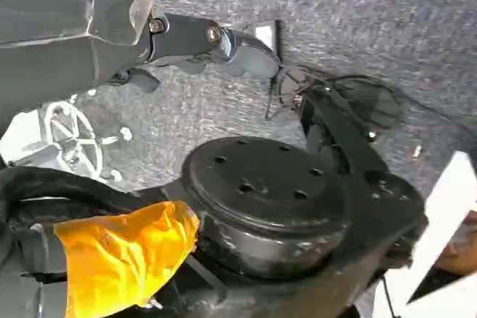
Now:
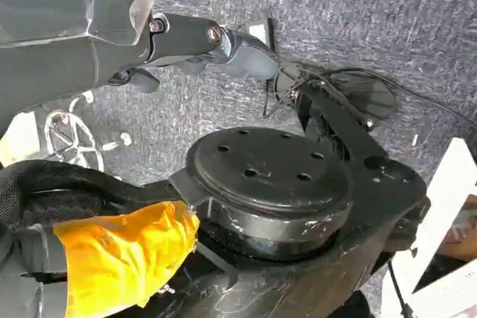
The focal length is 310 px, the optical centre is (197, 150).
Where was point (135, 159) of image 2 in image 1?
[134, 154]
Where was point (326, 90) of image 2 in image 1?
[330, 96]
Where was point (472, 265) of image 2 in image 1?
[468, 280]
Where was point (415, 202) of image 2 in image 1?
[413, 220]
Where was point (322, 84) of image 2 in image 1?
[326, 89]
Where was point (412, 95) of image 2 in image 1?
[417, 106]
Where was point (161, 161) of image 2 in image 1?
[161, 157]
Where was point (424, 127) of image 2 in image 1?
[427, 138]
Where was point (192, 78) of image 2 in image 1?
[195, 77]
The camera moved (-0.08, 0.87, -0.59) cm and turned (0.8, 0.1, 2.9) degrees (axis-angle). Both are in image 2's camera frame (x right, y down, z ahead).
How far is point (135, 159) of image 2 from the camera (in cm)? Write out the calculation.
Match in image 1: (134, 154)
Lens distortion: small
Corrected for the turn = (134, 154) rotated by (-0.8, -0.1, -2.9) degrees = (134, 162)
Disparity in y = 162 − 159 = 3 px, too small to triangulate
Depth by eye ≈ 110.9 cm
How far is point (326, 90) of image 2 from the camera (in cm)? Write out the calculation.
Match in image 1: (330, 96)
Lens distortion: small
Corrected for the turn = (330, 96) rotated by (-0.8, -0.1, -2.9) degrees = (326, 94)
Disparity in y = 94 − 90 = 4 px, too small to triangulate
Depth by eye ≈ 57.8 cm
